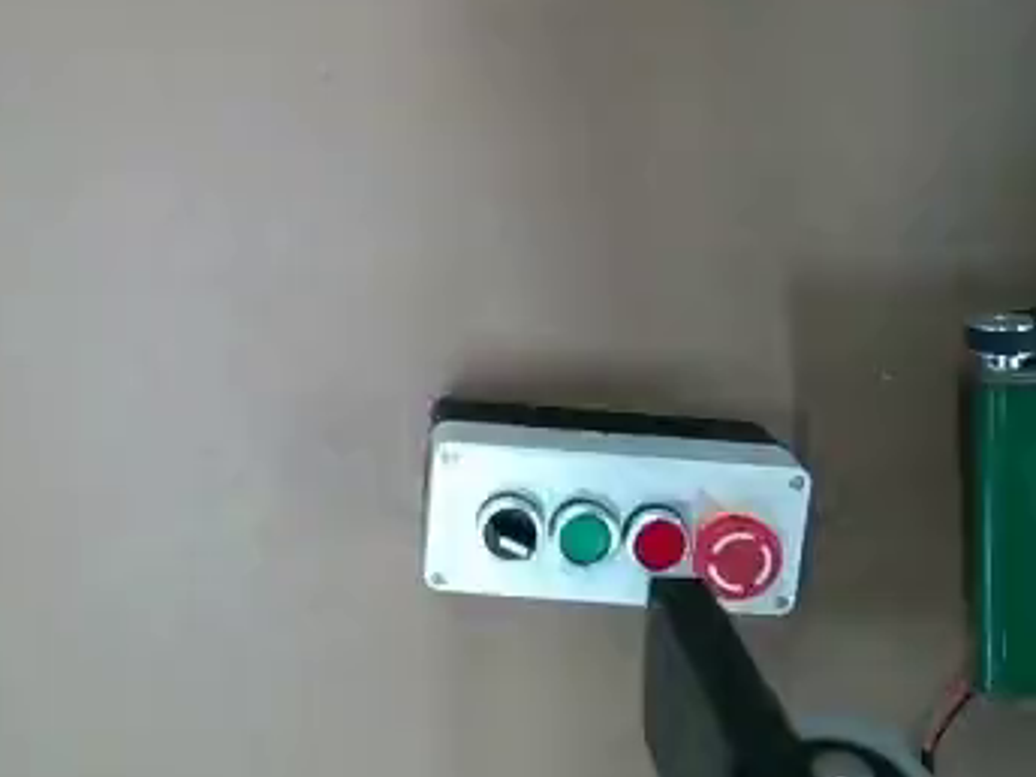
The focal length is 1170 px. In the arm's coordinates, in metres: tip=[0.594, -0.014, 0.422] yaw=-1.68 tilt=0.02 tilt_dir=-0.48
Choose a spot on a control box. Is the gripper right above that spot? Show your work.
Control box: at (609, 474)
Spot straight below the gripper: (364, 224)
Offset right in the picture ≈ 0.111 m
Offset up in the picture ≈ -0.107 m
Picture right, in the arm's axes = (cos(yaw), sin(yaw)) = (cos(-1.68), sin(-1.68)) = (-0.109, -0.994)
Picture up, in the arm's axes = (-sin(yaw), cos(yaw)) = (0.994, -0.109)
Move = offset right × picture right + offset up × picture up = 0.111 × (-0.109, -0.994) + (-0.107) × (0.994, -0.109) = (-0.118, -0.099) m
Goal = tip + move = (0.594, -0.014) + (-0.118, -0.099) = (0.476, -0.113) m
Distance to move = √((-0.118)² + (-0.099)²) = 0.154 m
Lined up (within 0.02 m)? 0.154 ≥ 0.02, so no
